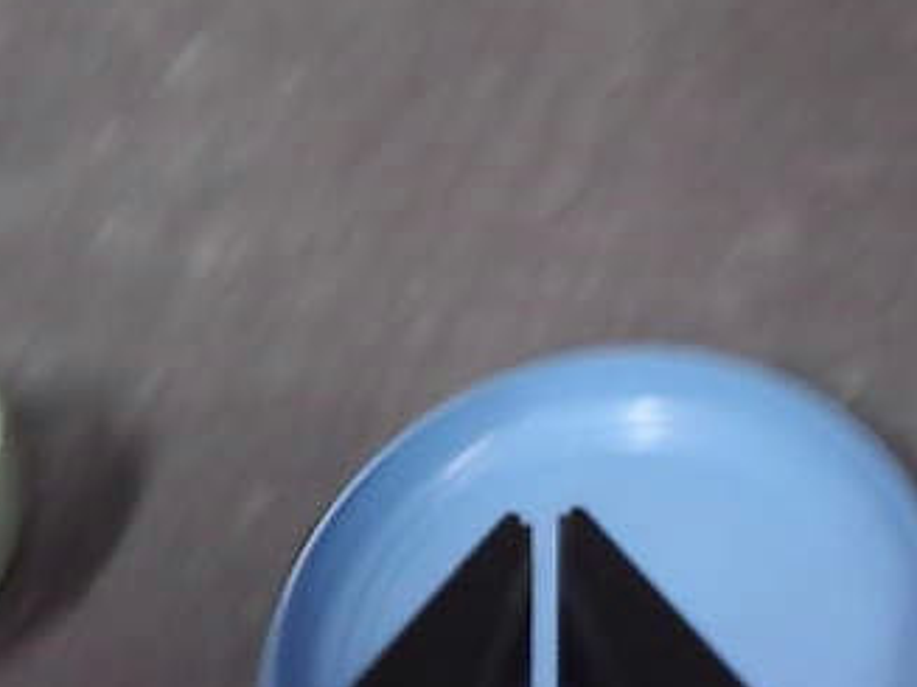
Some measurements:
The remaining forward travel before the fingers are even with the blue plate at <710, 508> is 23.9 cm.
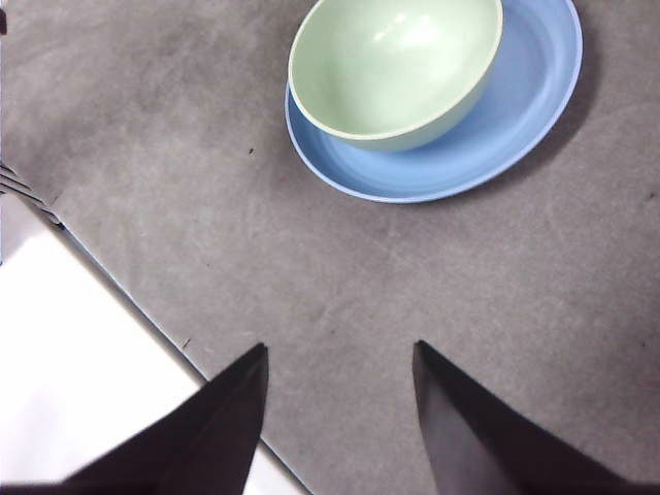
The remaining forward travel before the fingers are even with the bowl at <397, 62> is 26.9 cm.
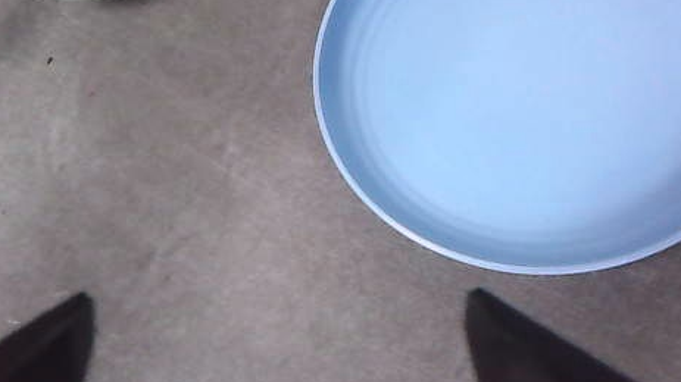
The remaining forward travel before the fingers are even with the plate at <540, 60> is 20.5 cm.
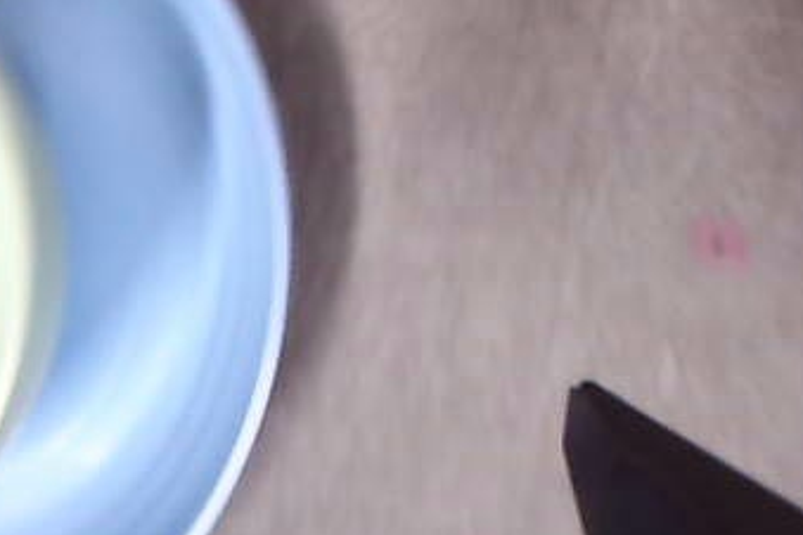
The remaining forward travel before the fingers are even with the plate at <150, 313> is 11.0 cm.
